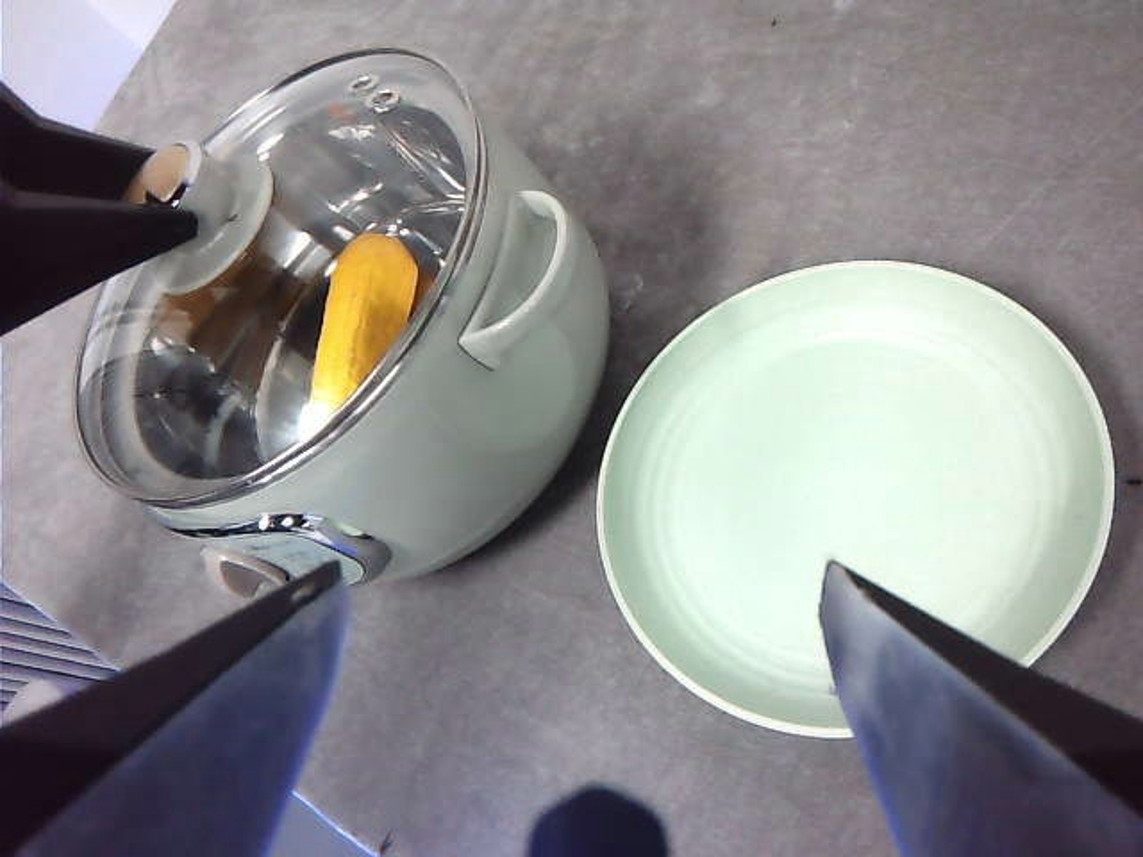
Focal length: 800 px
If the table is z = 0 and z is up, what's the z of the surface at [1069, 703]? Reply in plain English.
The surface at [1069, 703] is 24.9 cm above the table.
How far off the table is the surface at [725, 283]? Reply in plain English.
The surface at [725, 283] is 0.0 cm above the table.
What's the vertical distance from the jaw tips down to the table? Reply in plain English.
The fingertips are 22.0 cm off the table.
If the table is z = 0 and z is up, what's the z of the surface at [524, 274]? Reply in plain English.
Measured up from the table, the surface at [524, 274] is at 10.9 cm.
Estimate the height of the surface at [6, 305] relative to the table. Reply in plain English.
The surface at [6, 305] is 22.2 cm above the table.
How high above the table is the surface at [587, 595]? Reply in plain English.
Relative to the table, the height of the surface at [587, 595] is 0.0 cm.
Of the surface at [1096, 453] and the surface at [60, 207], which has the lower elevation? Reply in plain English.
The one that's lower is the surface at [1096, 453].
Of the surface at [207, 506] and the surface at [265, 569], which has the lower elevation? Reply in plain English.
The one that's lower is the surface at [265, 569].
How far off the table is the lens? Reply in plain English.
The camera is 33.6 cm above the table.
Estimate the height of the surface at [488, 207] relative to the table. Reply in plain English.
The surface at [488, 207] is 13.2 cm above the table.
